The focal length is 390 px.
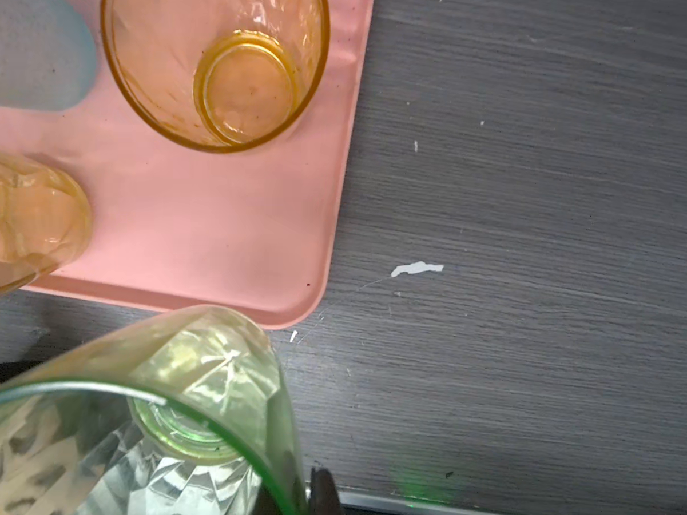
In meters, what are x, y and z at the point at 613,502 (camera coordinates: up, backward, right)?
(-0.165, -0.286, 0.191)

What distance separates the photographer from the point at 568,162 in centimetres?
25.5

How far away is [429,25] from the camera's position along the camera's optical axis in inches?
9.35

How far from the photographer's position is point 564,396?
0.273m

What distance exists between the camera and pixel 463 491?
0.275m

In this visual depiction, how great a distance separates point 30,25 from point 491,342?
29.1 centimetres

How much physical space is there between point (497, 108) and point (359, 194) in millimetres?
98

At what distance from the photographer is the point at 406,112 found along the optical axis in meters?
0.242

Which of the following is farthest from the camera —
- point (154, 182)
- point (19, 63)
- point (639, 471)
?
point (639, 471)

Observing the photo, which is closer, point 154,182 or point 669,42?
point 154,182

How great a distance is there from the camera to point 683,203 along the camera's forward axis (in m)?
0.265

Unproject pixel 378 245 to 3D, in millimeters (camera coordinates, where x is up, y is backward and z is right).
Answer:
(6, -250, 21)

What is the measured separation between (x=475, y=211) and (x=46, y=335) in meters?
0.287

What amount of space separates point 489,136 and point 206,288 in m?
0.199

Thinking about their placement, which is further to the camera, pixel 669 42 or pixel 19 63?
pixel 669 42

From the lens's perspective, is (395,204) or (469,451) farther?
(469,451)

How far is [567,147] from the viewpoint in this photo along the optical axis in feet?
0.833

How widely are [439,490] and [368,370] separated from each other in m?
0.098

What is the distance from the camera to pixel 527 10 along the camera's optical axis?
0.795 ft

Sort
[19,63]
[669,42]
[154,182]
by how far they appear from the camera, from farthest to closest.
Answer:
[669,42], [154,182], [19,63]

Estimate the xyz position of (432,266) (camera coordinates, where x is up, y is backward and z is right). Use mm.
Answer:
(-6, -254, 56)

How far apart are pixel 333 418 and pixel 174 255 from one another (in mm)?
146

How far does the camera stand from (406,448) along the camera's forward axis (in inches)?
10.53
